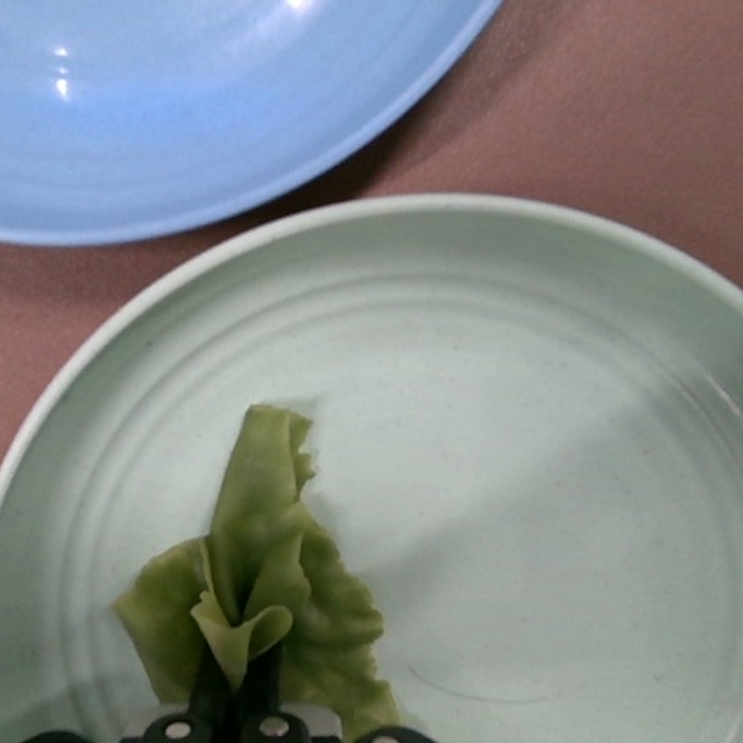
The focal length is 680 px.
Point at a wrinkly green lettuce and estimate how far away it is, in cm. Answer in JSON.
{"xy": [242, 587], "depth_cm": 15.1}
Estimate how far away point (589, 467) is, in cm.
15.1
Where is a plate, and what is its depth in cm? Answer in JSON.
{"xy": [577, 451], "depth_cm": 15.1}
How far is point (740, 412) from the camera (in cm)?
13.8
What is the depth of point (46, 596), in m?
0.152
